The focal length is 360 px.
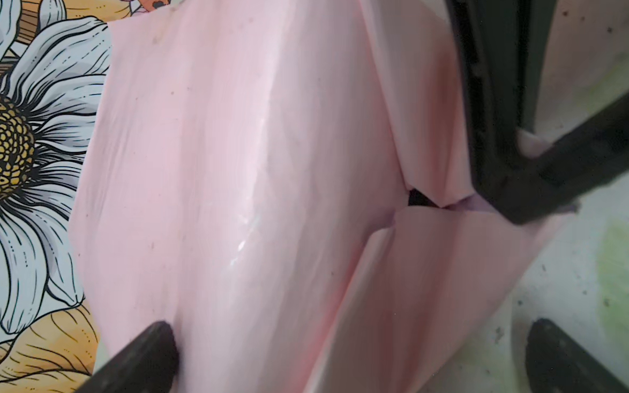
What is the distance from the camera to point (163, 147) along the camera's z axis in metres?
0.131

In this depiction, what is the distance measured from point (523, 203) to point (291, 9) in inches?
2.52

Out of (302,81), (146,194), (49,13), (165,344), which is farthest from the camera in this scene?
(49,13)

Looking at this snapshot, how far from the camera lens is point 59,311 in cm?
45.0

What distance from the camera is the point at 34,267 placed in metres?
0.429

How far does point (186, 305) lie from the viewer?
0.098 m

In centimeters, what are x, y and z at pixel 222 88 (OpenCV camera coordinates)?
(-2.2, -2.5, 8.6)

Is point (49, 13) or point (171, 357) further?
point (49, 13)

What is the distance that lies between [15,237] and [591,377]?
49.5 cm

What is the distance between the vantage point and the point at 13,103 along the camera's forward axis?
396mm

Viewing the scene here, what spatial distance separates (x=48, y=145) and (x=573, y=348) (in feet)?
1.598

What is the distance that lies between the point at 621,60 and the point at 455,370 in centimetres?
10.4

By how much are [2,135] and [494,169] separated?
0.477 metres

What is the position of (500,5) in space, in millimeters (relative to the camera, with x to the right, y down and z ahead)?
(34, -33, 59)

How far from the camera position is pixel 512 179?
0.241ft

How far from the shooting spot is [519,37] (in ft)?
0.218

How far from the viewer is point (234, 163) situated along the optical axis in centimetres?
8.3

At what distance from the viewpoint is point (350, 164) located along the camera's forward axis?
3.25 inches

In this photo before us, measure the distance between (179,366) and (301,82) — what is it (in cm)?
7.3

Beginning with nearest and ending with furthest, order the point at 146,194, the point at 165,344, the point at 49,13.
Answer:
the point at 165,344 < the point at 146,194 < the point at 49,13

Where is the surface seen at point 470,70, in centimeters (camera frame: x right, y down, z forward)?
(3.2, -2.4, 6.8)

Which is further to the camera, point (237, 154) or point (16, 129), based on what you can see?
point (16, 129)

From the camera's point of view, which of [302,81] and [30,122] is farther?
[30,122]
